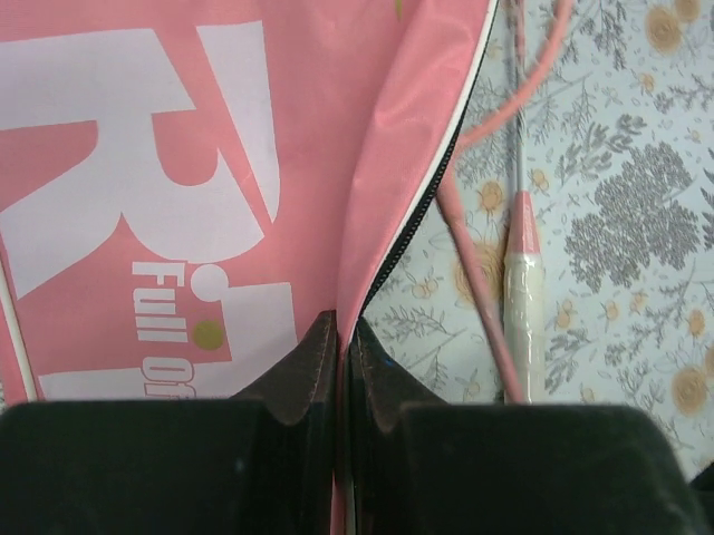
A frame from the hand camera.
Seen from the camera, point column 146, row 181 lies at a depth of 8.4in.
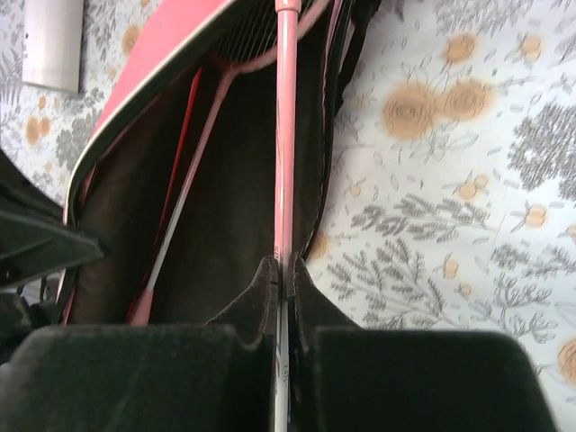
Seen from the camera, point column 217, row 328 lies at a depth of 1.4in.
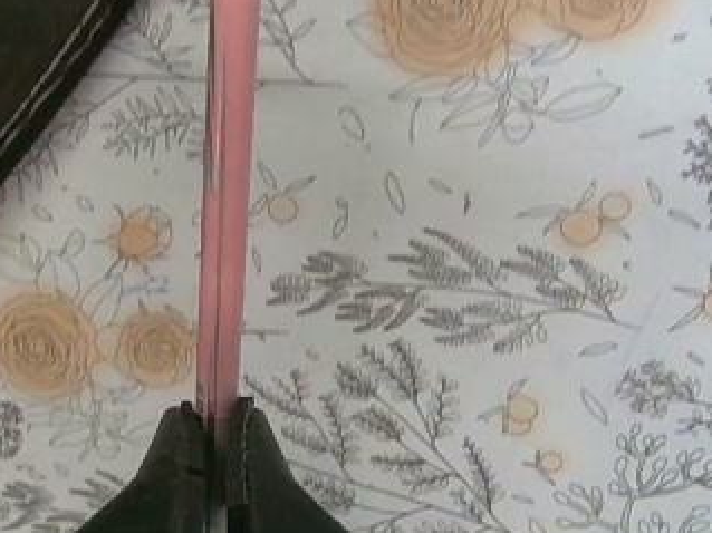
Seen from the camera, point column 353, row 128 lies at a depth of 10.6in.
